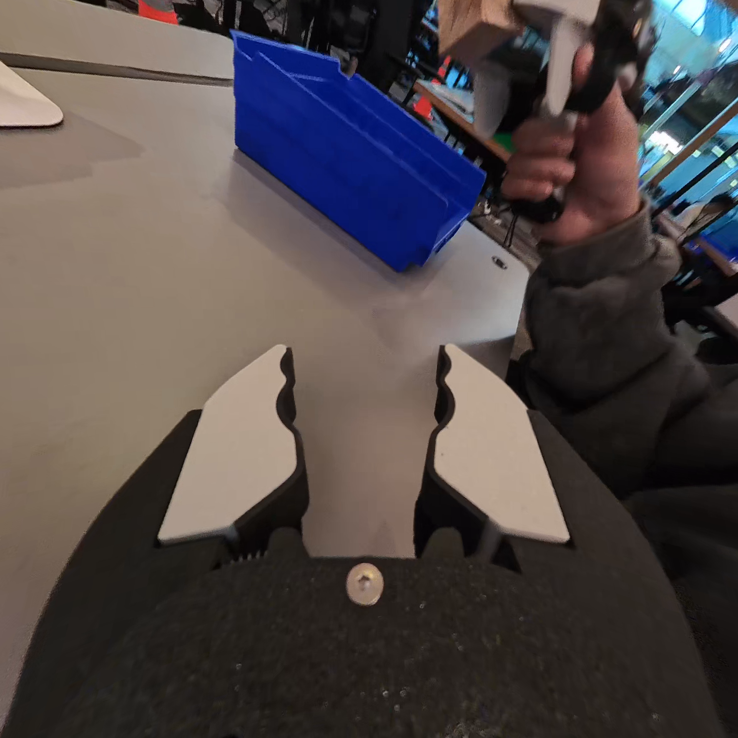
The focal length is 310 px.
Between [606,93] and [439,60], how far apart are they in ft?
16.454

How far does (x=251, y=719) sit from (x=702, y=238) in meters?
3.308

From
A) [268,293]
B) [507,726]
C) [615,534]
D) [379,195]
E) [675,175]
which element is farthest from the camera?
[675,175]

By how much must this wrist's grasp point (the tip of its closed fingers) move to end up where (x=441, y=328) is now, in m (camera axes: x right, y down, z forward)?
(0.087, -0.038, 0.221)

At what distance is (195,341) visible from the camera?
0.718 feet

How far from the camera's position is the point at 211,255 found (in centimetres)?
27.1

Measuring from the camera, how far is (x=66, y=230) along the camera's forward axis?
0.732ft

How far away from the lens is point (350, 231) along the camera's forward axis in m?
0.385

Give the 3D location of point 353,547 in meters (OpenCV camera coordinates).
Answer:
(-0.010, 0.108, 0.188)

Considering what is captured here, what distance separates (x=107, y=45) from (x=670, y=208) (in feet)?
19.346

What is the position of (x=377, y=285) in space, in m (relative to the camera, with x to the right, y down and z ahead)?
(0.010, -0.096, 0.356)

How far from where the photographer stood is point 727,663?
18.8cm

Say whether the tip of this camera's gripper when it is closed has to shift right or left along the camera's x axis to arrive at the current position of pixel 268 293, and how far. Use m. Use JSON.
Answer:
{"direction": "left", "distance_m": 0.088}

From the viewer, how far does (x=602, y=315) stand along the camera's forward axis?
29.6 centimetres

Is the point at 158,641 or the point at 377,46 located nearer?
the point at 158,641

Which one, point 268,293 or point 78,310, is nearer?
point 78,310

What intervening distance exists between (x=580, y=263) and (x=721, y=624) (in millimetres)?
282

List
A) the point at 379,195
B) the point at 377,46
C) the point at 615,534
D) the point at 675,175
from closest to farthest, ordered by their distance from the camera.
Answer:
the point at 615,534 < the point at 379,195 < the point at 377,46 < the point at 675,175

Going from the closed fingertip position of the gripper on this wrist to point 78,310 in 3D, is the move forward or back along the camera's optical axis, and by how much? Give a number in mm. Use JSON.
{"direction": "forward", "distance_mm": 53}

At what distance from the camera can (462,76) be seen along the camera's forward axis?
4020 mm

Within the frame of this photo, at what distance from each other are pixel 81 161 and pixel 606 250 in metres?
0.465

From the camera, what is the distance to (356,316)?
310 mm

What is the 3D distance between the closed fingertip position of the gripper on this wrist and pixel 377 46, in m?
2.236

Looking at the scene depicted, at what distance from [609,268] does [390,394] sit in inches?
9.19

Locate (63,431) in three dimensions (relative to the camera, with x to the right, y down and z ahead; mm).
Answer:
(-157, 32, 159)

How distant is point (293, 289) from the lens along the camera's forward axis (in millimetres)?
292

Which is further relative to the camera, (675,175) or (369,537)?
(675,175)
